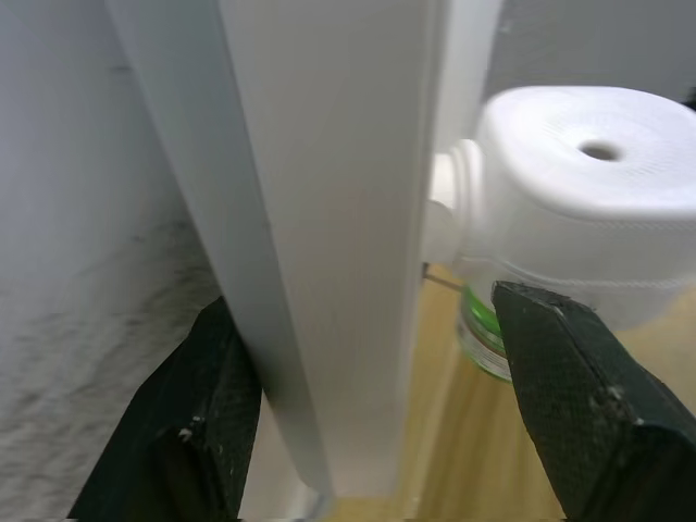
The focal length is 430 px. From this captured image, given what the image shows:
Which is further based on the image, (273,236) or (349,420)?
(349,420)

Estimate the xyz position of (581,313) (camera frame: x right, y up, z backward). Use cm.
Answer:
(4.0, -0.9, -7.2)

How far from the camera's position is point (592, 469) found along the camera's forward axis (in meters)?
0.062

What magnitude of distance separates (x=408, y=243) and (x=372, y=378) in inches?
1.22

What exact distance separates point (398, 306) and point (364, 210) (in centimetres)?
1.9

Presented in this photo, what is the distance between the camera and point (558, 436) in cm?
7.0

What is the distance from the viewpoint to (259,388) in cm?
7.9

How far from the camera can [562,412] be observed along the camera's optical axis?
0.068m

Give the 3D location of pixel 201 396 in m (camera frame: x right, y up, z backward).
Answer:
(-0.021, -0.020, -0.061)

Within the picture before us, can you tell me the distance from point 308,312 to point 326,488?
0.070 m

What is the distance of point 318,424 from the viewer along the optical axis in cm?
9.0

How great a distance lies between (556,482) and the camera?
7.1 centimetres

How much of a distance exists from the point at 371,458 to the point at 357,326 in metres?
0.051

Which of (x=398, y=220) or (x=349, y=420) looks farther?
(x=349, y=420)

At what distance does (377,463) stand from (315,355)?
0.049 meters

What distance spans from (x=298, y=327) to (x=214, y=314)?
0.016 m

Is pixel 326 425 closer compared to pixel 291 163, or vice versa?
pixel 291 163

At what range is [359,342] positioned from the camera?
0.071 m

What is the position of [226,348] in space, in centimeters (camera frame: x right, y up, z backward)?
(-1.9, -1.4, -6.8)

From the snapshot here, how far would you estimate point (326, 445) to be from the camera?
0.318 ft

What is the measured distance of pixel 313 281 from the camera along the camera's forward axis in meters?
0.063
